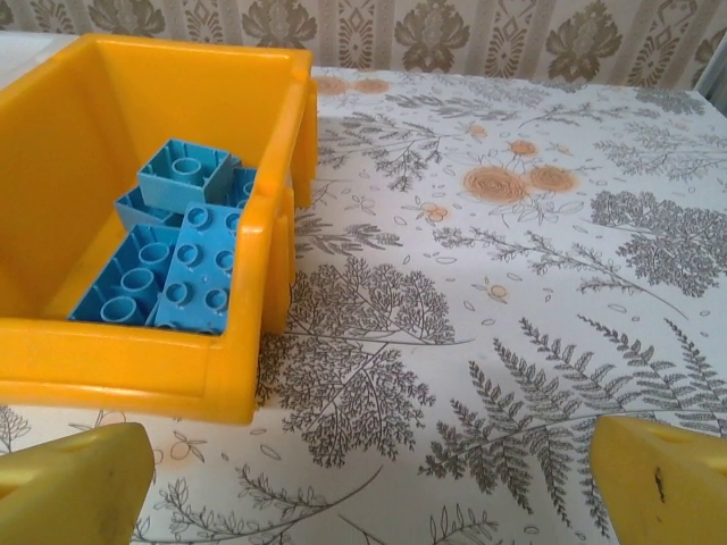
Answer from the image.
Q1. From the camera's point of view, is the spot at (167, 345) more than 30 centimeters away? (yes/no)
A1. no

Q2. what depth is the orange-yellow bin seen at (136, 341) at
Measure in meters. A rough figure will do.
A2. Around 0.14 meters.

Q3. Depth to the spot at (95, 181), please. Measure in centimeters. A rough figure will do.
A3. Roughly 23 centimeters.

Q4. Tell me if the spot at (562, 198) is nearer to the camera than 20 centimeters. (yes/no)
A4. no

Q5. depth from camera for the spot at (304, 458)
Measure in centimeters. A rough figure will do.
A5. Approximately 16 centimeters.

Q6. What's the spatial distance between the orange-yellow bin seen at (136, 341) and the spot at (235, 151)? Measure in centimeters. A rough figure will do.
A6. Best guess: 15 centimeters.

